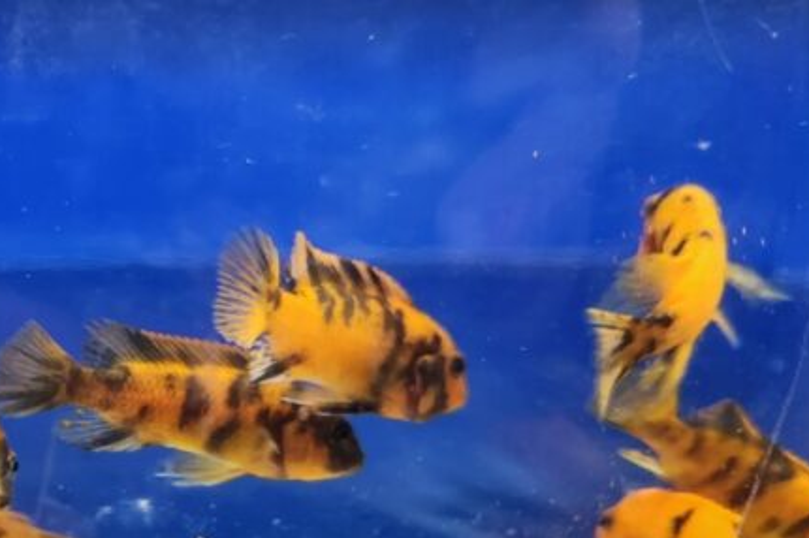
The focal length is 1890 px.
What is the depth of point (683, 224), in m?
0.42
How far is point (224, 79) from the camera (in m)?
0.41
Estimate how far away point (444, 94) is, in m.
0.41
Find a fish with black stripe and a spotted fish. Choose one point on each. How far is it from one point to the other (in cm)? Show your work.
Fish with black stripe: at (172, 407), depth ≈ 39.1 cm
Spotted fish: at (337, 332), depth ≈ 37.2 cm
Difference in the image plane ≈ 3.8 cm
Depth difference = 39.1 - 37.2 = 1.9 cm
Distance = √(difference in the image plane² + depth difference²) = √(3.8² + 1.9²) = 4.2 cm
